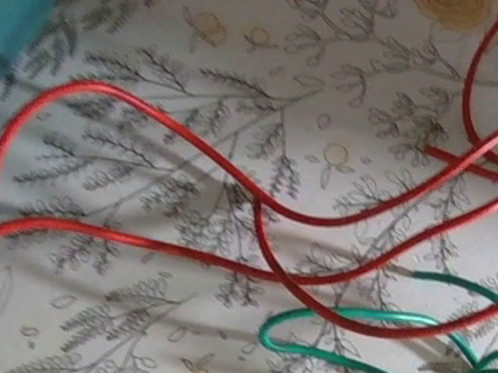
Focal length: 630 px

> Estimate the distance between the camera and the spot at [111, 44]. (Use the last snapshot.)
I'd say 9.3 inches.
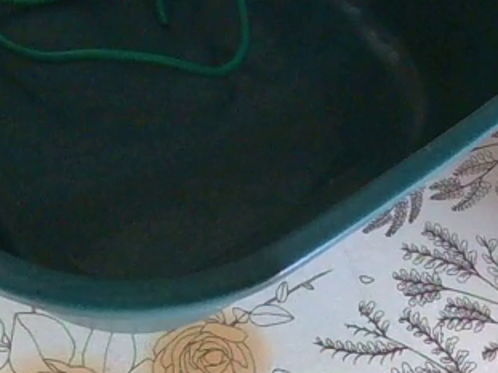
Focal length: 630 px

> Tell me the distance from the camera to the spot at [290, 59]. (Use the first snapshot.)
9.6 inches.
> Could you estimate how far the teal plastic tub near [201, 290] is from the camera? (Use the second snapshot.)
Around 4.0 inches.
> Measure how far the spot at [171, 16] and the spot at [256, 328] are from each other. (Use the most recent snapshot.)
Best guess: 4.0 inches.
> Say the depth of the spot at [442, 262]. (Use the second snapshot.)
The camera is 7.3 inches from the spot at [442, 262].
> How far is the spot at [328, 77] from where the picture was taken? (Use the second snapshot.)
About 7.9 inches.
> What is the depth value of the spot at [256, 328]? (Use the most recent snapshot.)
6.6 inches.
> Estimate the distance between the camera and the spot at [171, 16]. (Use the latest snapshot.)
Roughly 8.0 inches.
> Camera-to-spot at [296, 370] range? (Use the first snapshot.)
Maybe 8.0 inches.
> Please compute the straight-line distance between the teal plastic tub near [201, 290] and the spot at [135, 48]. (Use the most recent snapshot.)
Looks like 4.5 inches.
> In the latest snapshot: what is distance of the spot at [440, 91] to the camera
Close to 7.5 inches.
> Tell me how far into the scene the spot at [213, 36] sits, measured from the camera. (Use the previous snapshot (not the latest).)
It's roughly 9.6 inches from the lens.
